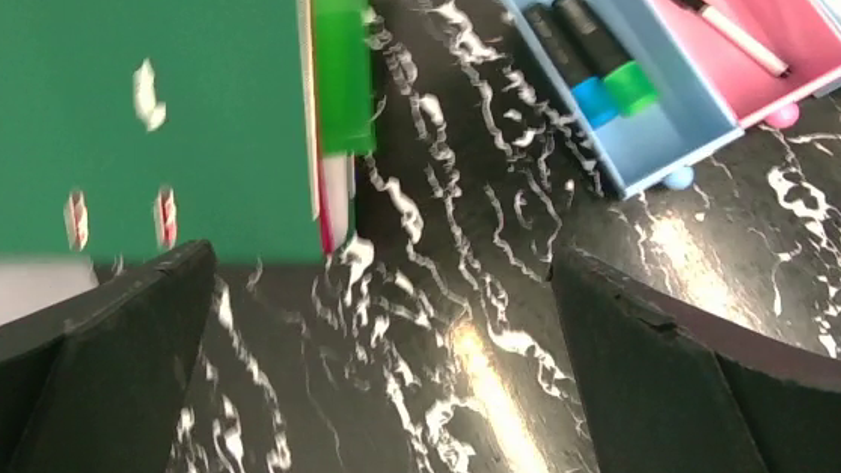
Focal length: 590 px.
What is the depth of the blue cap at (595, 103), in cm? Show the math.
Real span ~ 3.3 cm
Opposite edges: (582, 82), (607, 121)
Apparent span = sqrt((607 - 582)**2 + (121 - 82)**2) = 46 px
Depth = focal length * real span / apparent span = 590 * 3.3 / 46 = 42.3 cm
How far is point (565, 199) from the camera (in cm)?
43.5
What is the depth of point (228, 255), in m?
0.42
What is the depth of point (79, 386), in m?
0.08
